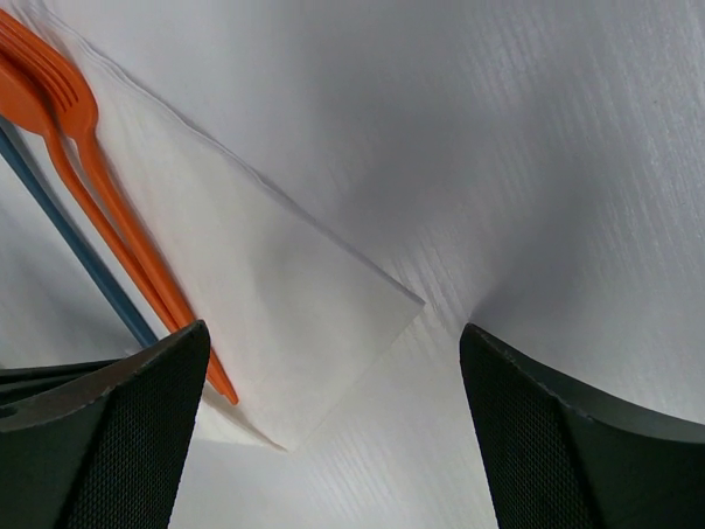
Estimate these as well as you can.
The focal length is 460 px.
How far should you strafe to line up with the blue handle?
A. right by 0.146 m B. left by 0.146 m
B.
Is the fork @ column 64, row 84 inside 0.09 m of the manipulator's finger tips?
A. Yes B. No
B.
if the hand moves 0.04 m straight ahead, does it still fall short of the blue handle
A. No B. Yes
B.
